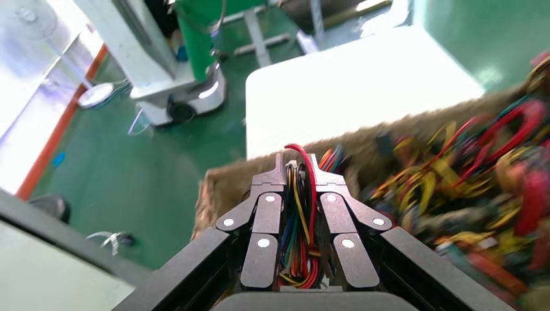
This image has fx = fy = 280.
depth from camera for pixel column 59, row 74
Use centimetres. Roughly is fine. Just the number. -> 265
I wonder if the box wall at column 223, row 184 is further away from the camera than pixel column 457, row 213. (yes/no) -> yes
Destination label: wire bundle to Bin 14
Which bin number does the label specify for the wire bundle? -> Bin 14
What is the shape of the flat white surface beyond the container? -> The flat white surface is roughly rectangular with rounded corners.
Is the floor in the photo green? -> Yes, it is green.
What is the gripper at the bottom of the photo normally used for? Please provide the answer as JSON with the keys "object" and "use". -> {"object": "gripper", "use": "grasping and holding objects"}
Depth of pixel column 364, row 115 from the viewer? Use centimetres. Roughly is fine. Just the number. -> 68
